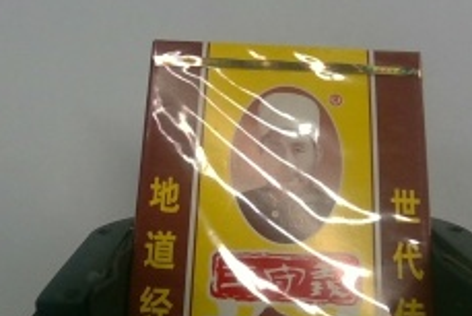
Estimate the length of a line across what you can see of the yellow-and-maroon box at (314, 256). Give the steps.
True span ≈ 5.5 cm
Endpoints: (135, 256), (427, 256)
Apparent span = 427 - 135 = 292 px
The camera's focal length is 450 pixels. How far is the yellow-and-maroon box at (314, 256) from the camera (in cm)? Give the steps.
Depth = focal length · true span / apparent span = 450 · 5.5 / 292 = 8.5 cm
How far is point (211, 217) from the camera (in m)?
0.09
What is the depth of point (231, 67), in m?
0.09
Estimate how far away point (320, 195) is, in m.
0.09
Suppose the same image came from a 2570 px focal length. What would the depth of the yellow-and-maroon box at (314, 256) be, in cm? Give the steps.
Depth = focal length · true span / apparent span = 2570 · 5.5 / 292 = 48.4 cm
